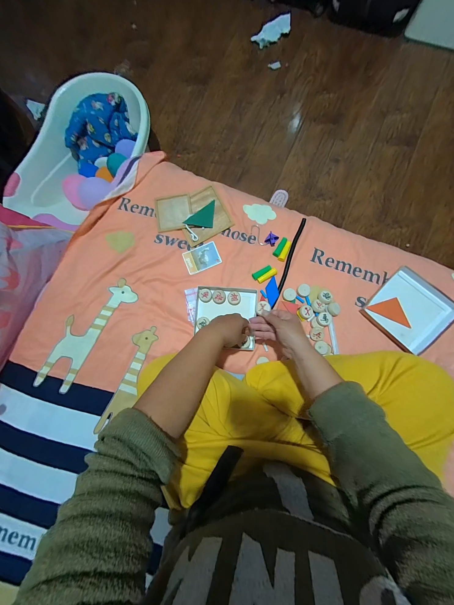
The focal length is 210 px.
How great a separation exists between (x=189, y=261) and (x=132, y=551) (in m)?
0.546

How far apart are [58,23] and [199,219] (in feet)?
5.850

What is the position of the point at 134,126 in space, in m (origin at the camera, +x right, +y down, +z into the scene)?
(-0.482, -0.917, 1.084)

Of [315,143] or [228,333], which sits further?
[315,143]

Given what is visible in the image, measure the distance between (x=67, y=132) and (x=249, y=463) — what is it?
1544mm

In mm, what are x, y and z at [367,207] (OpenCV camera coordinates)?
(723, -488, 1070)

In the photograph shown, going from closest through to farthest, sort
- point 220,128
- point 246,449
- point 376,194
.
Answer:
point 246,449 → point 376,194 → point 220,128

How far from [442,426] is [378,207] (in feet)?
3.591

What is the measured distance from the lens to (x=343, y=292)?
1.879ft

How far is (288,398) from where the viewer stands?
1.521ft

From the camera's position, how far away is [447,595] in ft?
0.559

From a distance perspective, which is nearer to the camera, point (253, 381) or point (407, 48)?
point (253, 381)

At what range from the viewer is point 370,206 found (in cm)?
107.1

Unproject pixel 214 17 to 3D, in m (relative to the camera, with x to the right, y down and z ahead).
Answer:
(-0.079, -1.782, 1.303)

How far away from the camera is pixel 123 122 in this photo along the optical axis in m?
1.049

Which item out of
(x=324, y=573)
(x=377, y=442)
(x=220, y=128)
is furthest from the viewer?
(x=220, y=128)

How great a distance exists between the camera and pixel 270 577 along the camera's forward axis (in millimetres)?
222

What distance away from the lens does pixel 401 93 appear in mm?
1165

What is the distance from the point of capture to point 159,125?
121.5 centimetres

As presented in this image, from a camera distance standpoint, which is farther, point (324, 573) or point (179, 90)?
point (179, 90)

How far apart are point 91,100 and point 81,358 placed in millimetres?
1204

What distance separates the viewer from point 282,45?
125.0 centimetres

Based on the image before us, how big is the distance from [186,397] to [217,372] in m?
0.119
